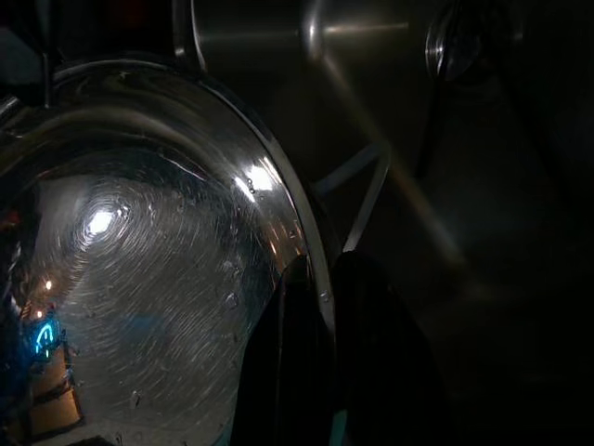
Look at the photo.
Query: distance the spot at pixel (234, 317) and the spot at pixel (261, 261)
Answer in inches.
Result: 0.9 in
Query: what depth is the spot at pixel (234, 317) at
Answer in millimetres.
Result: 128 mm
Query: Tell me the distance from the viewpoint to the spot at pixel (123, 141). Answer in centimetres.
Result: 14.5 cm
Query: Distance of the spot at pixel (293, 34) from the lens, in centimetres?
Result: 44.8 cm
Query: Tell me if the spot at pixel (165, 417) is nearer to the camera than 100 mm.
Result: No
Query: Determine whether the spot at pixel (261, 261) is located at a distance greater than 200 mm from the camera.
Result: No
